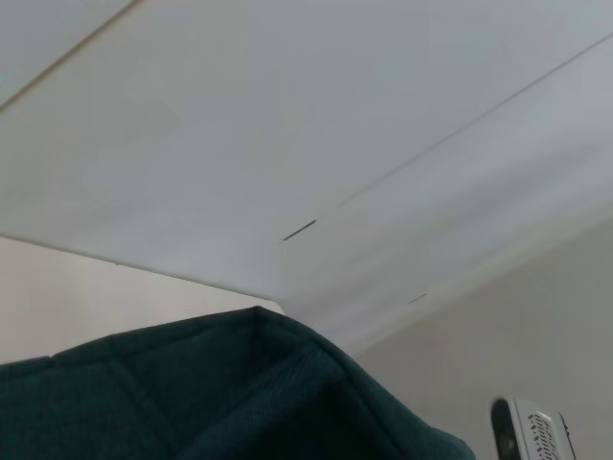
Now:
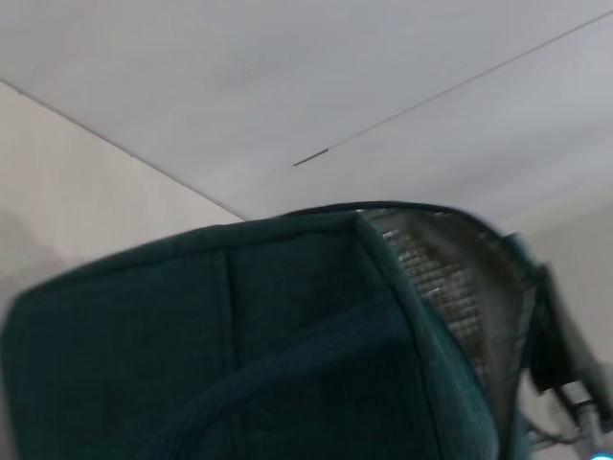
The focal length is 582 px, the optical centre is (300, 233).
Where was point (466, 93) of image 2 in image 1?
[444, 151]
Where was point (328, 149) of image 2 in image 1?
[315, 220]
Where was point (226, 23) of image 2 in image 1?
[184, 143]
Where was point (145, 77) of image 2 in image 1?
[114, 199]
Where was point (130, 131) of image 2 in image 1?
[111, 244]
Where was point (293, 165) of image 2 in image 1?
[282, 240]
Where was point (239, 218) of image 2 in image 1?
[239, 293]
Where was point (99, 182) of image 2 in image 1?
[83, 303]
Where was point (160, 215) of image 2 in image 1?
[151, 317]
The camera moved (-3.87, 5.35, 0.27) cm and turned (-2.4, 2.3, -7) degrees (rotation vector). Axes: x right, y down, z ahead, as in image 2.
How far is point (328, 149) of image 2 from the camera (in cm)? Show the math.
Match in image 1: (315, 220)
Lens distortion: small
Corrected for the turn = (315, 220) rotated by (2.4, -2.3, 7) degrees = (295, 196)
Disparity in y = 196 - 149 = 47 px
Pixels from centre = 196 - 233 = -37 px
Depth = (focal length × move down - pixels from centre × move ahead) / disparity = (582 × 5.35 - (-37) × 0.27) / 47 = (3113.7 - (-9.99)) / 47 = 3123.69 / 47 = 66.5 cm
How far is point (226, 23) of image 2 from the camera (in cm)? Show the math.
Match in image 1: (184, 143)
Lens distortion: small
Corrected for the turn = (184, 143) rotated by (2.4, -2.3, 7) degrees = (172, 102)
Disparity in y = 102 - 23 = 79 px
Pixels from centre = 102 - 233 = -131 px
Depth = (focal length × move down - pixels from centre × move ahead) / disparity = (582 × 5.35 - (-131) × 0.27) / 79 = (3113.7 - (-35.37)) / 79 = 3149.07 / 79 = 39.9 cm
